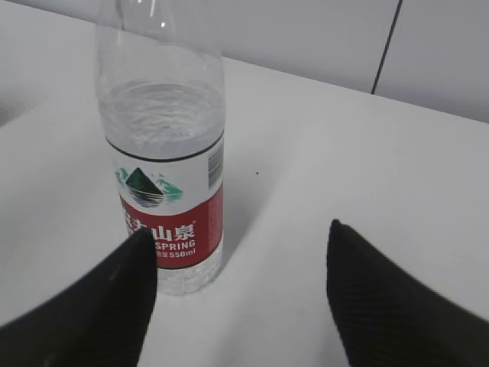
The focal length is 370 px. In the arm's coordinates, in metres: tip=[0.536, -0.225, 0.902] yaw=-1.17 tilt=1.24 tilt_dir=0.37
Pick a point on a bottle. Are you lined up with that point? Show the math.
Bottle: at (164, 153)
Going straight down, the gripper lands: below the picture
Offset right in the picture ≈ -0.034 m
Offset up in the picture ≈ 0.063 m
Picture right, in the arm's axes = (cos(yaw), sin(yaw)) = (cos(-1.17), sin(-1.17)) = (0.390, -0.921)
Picture up, in the arm's axes = (-sin(yaw), cos(yaw)) = (0.921, 0.390)
Move = offset right × picture right + offset up × picture up = -0.034 × (0.390, -0.921) + 0.063 × (0.921, 0.390) = (0.045, 0.056) m
New position = tip + move = (0.536, -0.225) + (0.045, 0.056) = (0.581, -0.169) m
Distance to move = √(0.045² + 0.056²) = 0.072 m
Lined up (within 0.02 m)? 0.072 ≥ 0.02, so no
